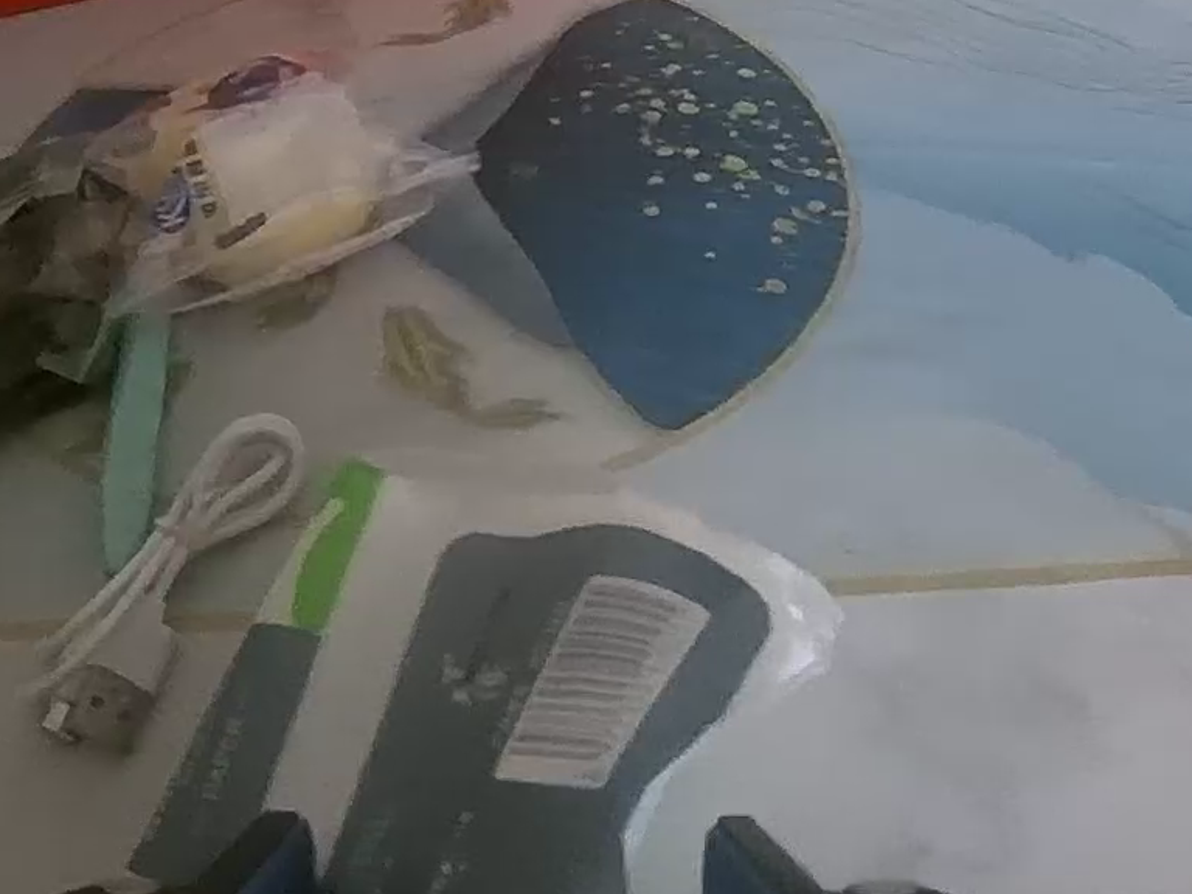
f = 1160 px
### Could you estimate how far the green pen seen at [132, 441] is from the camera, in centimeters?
Estimated at 23.9 cm.

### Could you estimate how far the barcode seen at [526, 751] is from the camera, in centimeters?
Estimated at 13.9 cm.

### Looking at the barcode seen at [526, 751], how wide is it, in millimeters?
Around 15 mm across.

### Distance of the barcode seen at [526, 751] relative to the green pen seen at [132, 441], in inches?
Roughly 5.5 in in a straight line.

